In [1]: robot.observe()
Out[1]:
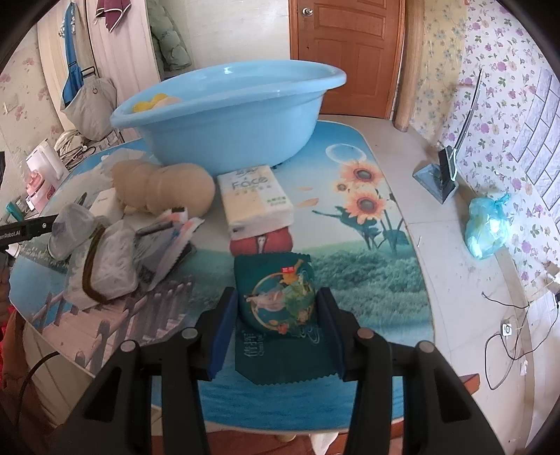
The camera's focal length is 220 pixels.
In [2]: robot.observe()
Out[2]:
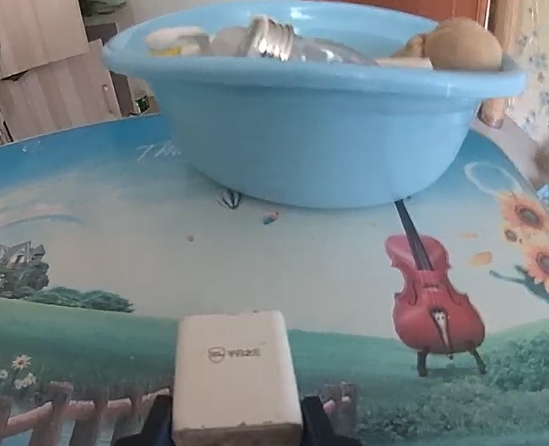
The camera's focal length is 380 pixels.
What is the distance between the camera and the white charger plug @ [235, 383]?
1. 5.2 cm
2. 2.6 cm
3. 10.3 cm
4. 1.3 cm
3
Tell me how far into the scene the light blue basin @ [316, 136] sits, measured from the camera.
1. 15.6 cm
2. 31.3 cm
1
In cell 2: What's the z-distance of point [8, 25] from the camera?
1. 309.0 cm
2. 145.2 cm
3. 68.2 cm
3
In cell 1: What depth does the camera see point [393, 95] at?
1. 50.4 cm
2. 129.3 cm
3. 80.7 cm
2
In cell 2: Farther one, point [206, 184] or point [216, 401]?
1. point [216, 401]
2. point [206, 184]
2
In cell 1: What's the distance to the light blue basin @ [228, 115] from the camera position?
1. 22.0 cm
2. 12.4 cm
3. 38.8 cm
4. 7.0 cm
2
